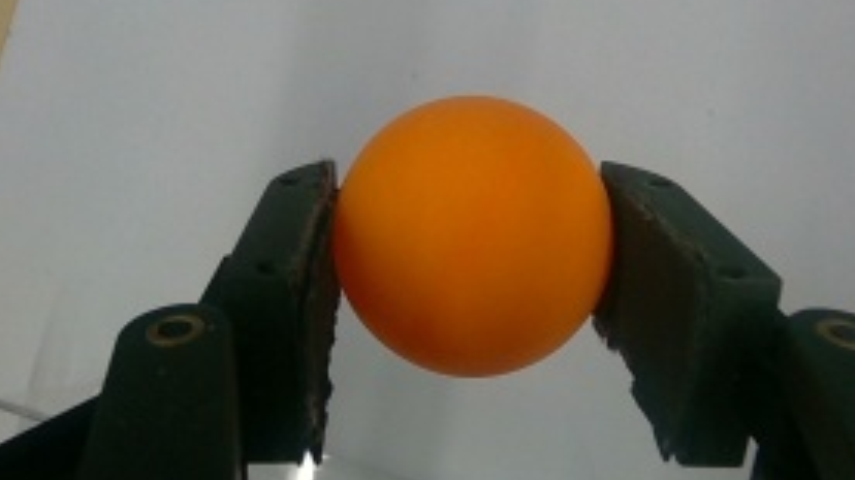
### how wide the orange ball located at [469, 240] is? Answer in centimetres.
3.4 centimetres

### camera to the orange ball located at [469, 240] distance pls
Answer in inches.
2.9 inches

